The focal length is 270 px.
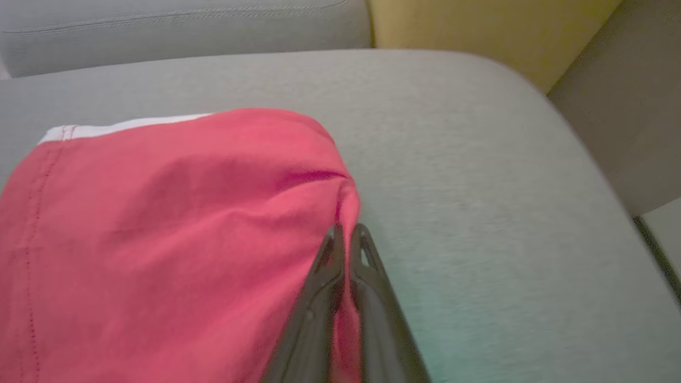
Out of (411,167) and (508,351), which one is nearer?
(508,351)

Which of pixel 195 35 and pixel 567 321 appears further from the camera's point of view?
pixel 195 35

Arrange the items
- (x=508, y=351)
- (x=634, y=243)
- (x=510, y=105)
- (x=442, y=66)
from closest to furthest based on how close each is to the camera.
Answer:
(x=508, y=351) < (x=634, y=243) < (x=510, y=105) < (x=442, y=66)

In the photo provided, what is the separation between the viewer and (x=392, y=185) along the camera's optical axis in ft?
0.617

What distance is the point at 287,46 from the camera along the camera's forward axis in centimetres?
40.5

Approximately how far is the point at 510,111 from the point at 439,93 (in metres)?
0.069

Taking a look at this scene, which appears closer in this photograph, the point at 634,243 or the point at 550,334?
the point at 550,334

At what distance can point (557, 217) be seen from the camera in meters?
0.187

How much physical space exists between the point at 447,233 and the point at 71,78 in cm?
36.4

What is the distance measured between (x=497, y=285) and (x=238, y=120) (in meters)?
0.188

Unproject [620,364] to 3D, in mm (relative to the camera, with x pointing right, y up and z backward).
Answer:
(160, -98, -136)

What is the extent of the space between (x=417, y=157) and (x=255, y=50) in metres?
0.320

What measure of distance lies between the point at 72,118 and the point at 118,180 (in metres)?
0.121

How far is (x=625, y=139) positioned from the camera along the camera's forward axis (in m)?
0.377

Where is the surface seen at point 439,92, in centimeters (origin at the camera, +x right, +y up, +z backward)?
(9.3, 9.3, -25.8)

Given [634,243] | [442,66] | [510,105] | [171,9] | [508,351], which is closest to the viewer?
[508,351]

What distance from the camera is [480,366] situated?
0.131 meters

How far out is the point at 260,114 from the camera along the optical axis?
6.93 inches

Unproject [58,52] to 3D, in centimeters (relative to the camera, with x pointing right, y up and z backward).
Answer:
(-39.1, 19.3, -36.9)

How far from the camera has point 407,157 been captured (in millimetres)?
204

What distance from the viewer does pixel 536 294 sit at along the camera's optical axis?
6.03 inches

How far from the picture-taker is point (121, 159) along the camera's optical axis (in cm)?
16.2

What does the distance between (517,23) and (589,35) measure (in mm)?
119
